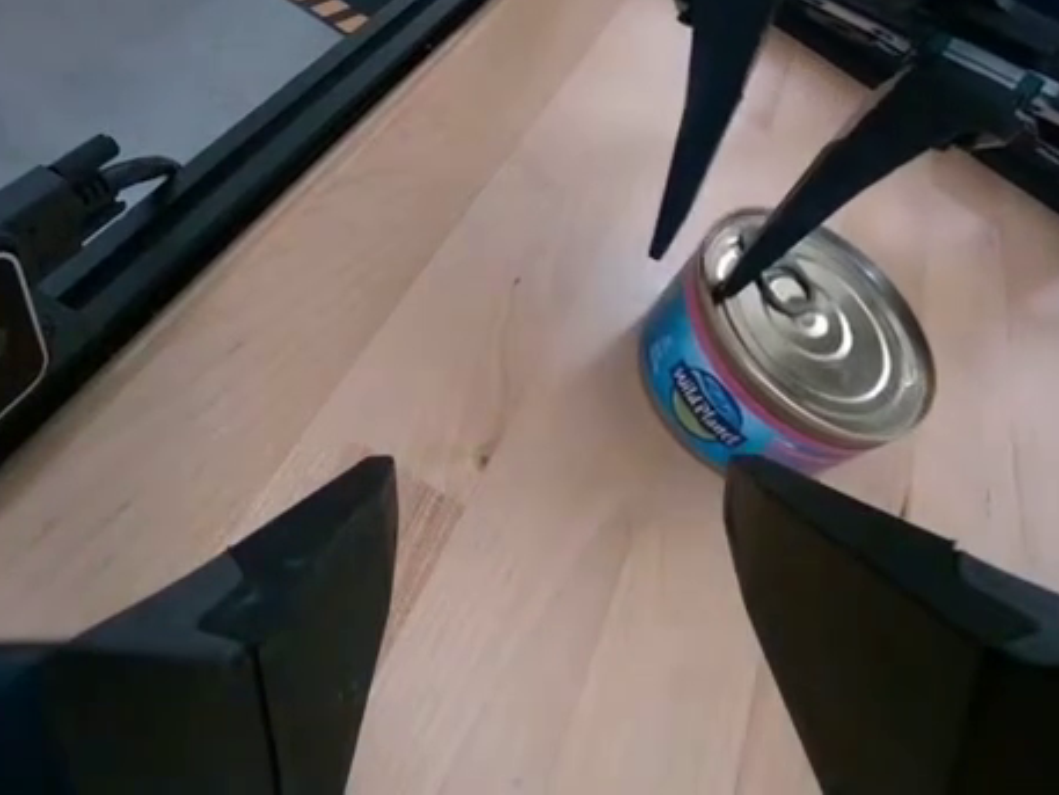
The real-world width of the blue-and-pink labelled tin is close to 3.5in.
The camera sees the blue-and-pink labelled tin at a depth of 8.5in.
